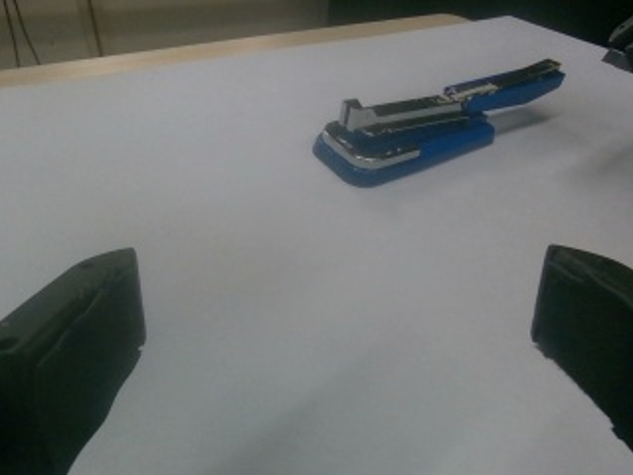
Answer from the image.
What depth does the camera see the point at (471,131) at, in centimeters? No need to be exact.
31 cm
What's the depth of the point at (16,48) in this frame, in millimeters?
1130 mm
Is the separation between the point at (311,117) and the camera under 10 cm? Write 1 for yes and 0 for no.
0
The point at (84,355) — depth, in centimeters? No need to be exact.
7 cm
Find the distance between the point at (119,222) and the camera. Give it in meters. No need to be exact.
0.22 m
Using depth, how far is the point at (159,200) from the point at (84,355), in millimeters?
180 mm
